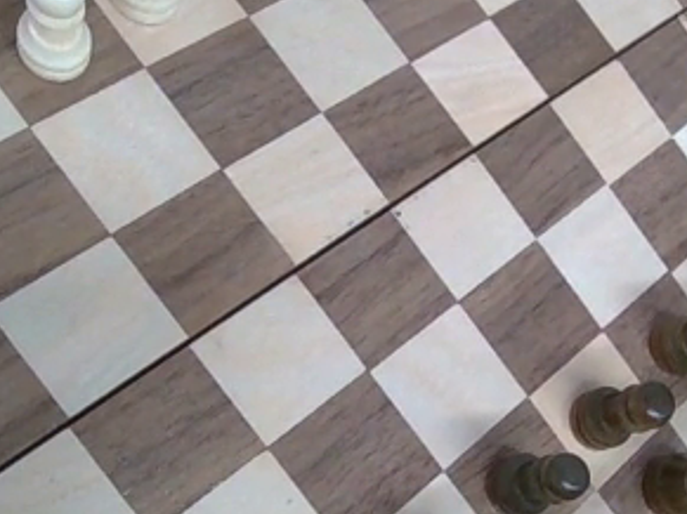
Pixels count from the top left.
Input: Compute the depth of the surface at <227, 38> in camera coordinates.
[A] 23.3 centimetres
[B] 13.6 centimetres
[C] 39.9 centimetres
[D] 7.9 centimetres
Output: [A]
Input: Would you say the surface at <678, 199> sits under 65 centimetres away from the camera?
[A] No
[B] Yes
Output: [B]
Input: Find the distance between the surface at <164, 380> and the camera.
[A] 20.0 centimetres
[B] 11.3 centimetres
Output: [A]
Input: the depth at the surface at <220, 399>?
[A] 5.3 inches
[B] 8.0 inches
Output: [B]
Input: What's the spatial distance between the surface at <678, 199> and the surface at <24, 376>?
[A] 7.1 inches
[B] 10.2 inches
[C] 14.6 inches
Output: [A]
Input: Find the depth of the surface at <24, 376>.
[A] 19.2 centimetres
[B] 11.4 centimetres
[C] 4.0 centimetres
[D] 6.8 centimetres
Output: [A]
